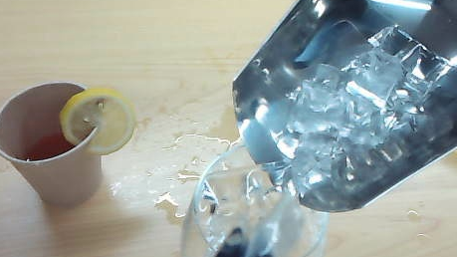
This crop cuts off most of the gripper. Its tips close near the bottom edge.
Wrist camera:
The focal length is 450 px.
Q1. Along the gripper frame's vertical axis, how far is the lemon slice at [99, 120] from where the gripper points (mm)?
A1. down: 123 mm

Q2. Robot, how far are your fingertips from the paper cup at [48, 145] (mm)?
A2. 360 mm

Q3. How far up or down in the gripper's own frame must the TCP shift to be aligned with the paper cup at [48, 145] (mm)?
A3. down: 171 mm

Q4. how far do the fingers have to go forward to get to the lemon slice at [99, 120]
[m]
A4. 0.215 m

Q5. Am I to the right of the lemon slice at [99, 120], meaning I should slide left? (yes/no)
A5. yes

